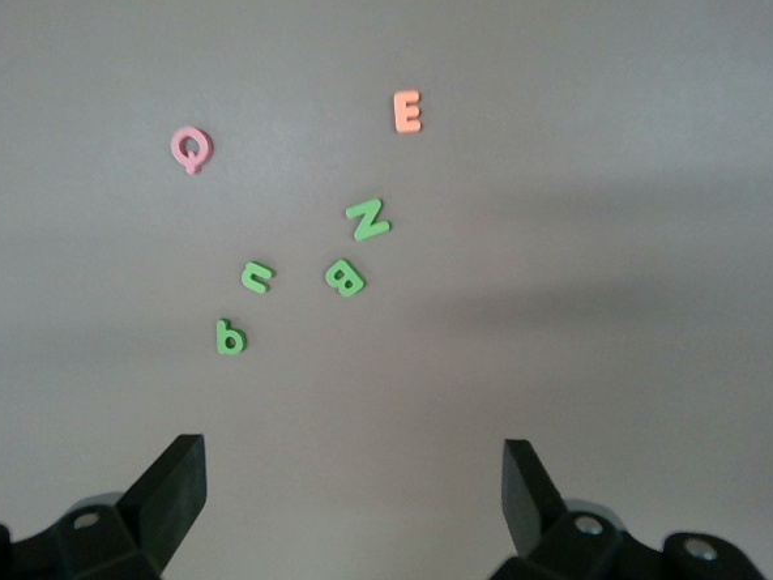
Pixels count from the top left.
Query: Which of the orange letter seen at (406,112) or the green letter seen at (344,278) sits with a smaller gap to the image's upper border?
[A] the green letter [B] the orange letter
Result: B
Query: Which side of the photo, top or bottom, should a crop start from so that the green letter seen at (344,278) disappears before the orange letter seen at (406,112)?
[A] bottom [B] top
Result: A
